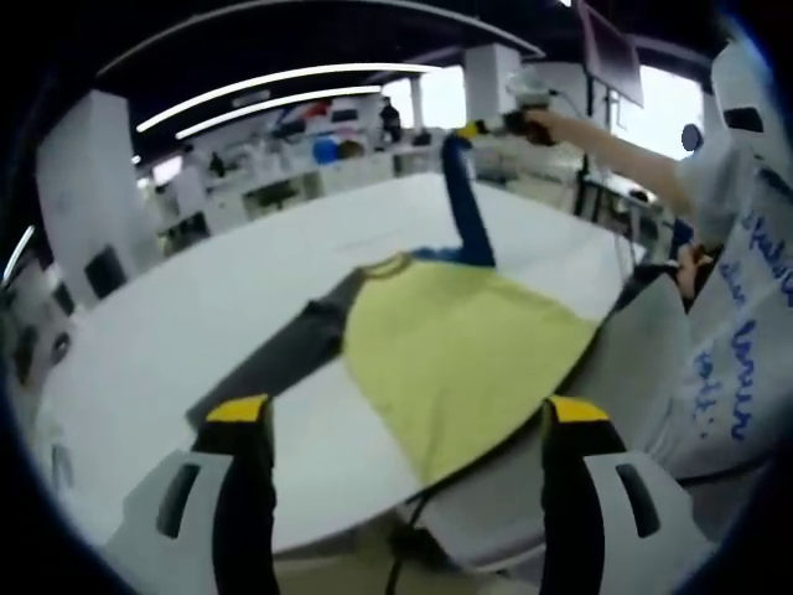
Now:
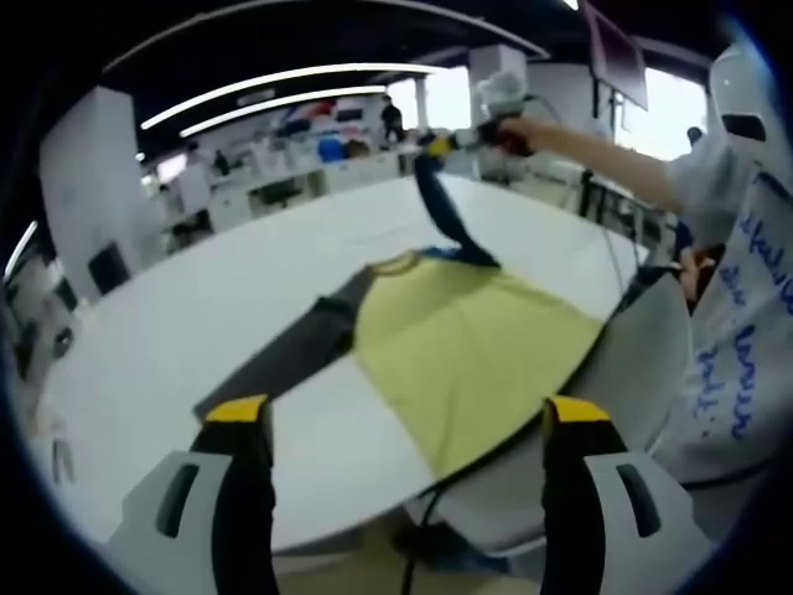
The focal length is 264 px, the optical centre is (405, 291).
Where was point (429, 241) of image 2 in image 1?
[421, 242]
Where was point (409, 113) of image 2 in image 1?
[405, 112]
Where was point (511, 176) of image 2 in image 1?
[507, 176]
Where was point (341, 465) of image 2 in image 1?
[328, 471]
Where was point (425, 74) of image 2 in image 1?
[420, 74]
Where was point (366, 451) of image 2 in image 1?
[352, 457]
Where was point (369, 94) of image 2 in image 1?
[365, 94]
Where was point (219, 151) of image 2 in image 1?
[215, 153]
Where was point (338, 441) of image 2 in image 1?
[326, 447]
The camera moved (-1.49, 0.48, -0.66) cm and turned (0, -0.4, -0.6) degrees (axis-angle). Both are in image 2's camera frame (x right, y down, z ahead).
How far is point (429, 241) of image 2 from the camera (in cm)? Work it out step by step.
Same point in image 1: (421, 242)
Lens distortion: small
Without the rotation = (421, 242) rotated by (0, 0.4, 0.6) degrees = (423, 242)
Disparity in x = 423 - 429 = -6 px, too small to triangulate
Depth ≈ 68.3 cm
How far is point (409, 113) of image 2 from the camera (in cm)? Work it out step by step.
Same point in image 1: (405, 112)
Lens distortion: too large to triangulate
Depth ≈ 513.4 cm
